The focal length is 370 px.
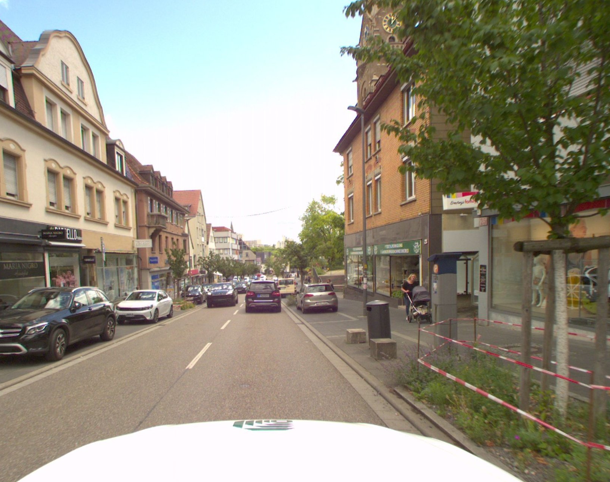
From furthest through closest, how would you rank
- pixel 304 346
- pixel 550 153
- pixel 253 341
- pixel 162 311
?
pixel 162 311, pixel 253 341, pixel 304 346, pixel 550 153

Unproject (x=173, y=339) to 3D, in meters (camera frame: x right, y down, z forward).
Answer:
(-3.98, 2.90, 10.30)

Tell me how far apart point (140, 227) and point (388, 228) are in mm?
19885

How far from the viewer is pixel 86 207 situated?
18.9m

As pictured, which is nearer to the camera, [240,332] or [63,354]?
[63,354]

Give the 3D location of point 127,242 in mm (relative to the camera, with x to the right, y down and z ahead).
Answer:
(-12474, 113, 24188)

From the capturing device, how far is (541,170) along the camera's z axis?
11.8 ft

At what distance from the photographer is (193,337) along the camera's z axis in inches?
412

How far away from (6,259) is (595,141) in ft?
55.0

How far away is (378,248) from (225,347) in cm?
1305

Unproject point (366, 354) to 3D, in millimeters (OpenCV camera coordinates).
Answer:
(1232, 2343, 7606)

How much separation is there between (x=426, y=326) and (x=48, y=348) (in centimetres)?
742

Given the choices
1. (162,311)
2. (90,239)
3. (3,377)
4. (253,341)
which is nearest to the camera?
(3,377)

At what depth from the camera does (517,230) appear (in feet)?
35.9

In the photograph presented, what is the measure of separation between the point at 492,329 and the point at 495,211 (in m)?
7.25

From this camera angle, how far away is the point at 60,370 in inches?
257

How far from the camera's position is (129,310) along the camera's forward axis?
46.3ft

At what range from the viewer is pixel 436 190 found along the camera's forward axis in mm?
4068

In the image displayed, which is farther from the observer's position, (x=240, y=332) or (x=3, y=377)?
(x=240, y=332)

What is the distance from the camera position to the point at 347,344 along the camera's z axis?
8.85m

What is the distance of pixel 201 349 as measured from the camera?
27.5 feet

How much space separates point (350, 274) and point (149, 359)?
21311mm

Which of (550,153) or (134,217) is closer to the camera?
(550,153)
